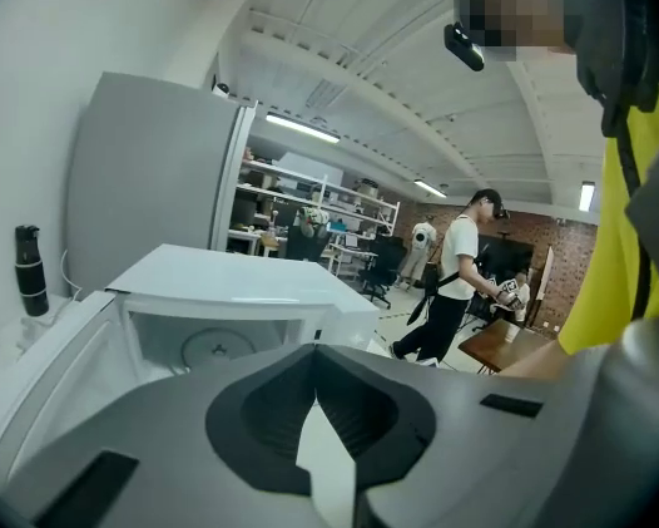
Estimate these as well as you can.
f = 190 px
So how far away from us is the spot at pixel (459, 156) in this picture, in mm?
The z-distance from the camera to the spot at pixel (459, 156) is 2623 millimetres.
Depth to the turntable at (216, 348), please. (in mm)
The turntable at (216, 348) is at a depth of 403 millimetres.
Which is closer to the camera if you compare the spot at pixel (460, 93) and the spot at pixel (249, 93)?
Between the spot at pixel (460, 93) and the spot at pixel (249, 93), the lens is nearest to the spot at pixel (460, 93).
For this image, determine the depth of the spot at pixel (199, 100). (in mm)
From where the picture was taken, the spot at pixel (199, 100) is about 384 millimetres away.
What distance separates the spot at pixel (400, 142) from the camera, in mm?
The distance from the camera to the spot at pixel (400, 142) is 2903 millimetres.
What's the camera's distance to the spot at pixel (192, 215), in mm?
The estimated depth of the spot at pixel (192, 215) from the camera is 502 millimetres.
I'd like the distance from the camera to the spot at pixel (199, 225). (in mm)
From where the picture was taken, the spot at pixel (199, 225) is about 525 millimetres away.
